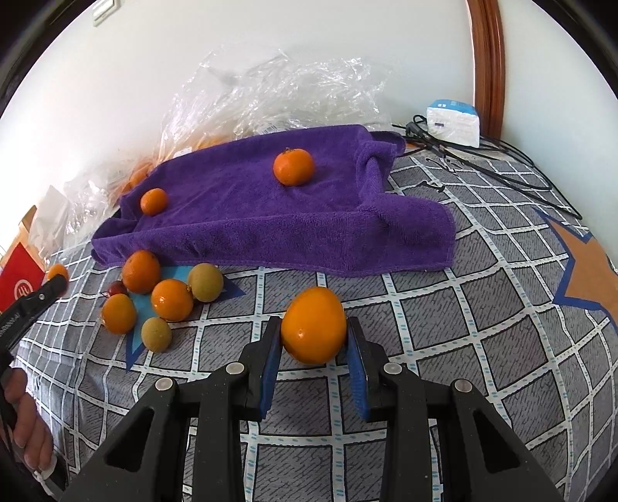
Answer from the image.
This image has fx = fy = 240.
As the image shows it, is the orange at (314, 319) left or right of the small yellow fruit at (155, 330)? Return JSON. Answer: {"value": "right"}
Which direction, right or left, would a robot push the small yellow fruit at (155, 330) to get it to the blue-and-white tissue pack? Return JSON. Answer: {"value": "right"}
Is the blue-and-white tissue pack positioned nearer to the camera than the small yellow fruit at (155, 330), or farther away from it? Answer with closer or farther. Return JSON. Answer: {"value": "farther"}
Tell me whether the blue-and-white tissue pack is left or right of the purple towel at (228, 213) in the image. Return JSON. Answer: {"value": "right"}
Quick check: is the orange at (314, 319) narrow enough for fingers that open to 40 mm? Return JSON. Answer: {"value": true}
To get the orange at (314, 319) over to the blue-and-white tissue pack, would it have to move closer to the camera or farther from the camera? Return JSON. Answer: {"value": "farther"}
Which way in the image, up or down, should the robot move the orange at (314, 319) to put it at the purple towel at (228, 213)? Return JSON. Answer: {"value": "up"}
Against the purple towel at (228, 213), is the small yellow fruit at (155, 330) farther from or nearer to the camera? Reply farther or closer. Return JSON. Answer: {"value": "closer"}
